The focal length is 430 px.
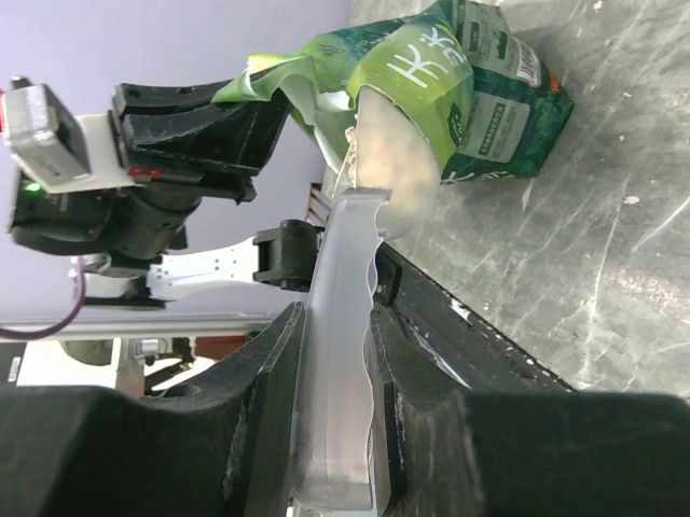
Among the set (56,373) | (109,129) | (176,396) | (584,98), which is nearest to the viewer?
(176,396)

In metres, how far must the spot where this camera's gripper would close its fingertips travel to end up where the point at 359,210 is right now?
0.04

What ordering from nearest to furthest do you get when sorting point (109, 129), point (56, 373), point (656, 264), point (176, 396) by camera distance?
point (176, 396)
point (656, 264)
point (109, 129)
point (56, 373)

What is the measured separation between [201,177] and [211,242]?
0.56m

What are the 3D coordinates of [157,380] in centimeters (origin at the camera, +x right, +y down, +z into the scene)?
(-62.4, 39.8, 134.6)

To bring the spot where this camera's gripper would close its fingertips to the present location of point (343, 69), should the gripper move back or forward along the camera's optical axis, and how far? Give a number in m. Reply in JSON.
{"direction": "forward", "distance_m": 0.114}

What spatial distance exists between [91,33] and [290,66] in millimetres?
577

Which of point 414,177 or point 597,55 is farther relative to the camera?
point 597,55

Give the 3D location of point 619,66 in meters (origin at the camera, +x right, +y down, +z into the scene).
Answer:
(0.175, -0.125, 0.275)

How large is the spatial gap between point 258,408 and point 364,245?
0.09 meters

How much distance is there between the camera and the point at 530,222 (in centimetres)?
33.9

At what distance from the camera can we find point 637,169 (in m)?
0.26

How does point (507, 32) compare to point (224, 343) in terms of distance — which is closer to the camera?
point (507, 32)

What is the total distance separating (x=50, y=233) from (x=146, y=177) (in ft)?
0.32

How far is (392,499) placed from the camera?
0.07 m

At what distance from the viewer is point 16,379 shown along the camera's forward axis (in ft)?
2.62

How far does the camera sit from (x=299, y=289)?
21.65 inches

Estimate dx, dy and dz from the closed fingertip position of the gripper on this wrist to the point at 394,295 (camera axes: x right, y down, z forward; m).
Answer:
(0.056, 0.030, 0.378)

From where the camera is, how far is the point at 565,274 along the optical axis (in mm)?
306

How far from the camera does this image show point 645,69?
260 mm

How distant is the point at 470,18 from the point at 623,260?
0.628ft

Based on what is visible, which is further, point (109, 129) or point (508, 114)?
point (508, 114)

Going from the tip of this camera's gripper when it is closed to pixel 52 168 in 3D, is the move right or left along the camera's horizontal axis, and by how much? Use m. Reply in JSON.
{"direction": "left", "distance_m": 0.165}

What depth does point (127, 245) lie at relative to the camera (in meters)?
0.35

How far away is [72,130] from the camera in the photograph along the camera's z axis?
9.73 inches

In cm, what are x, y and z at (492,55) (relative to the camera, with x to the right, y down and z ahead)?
(9.8, -14.1, 29.6)
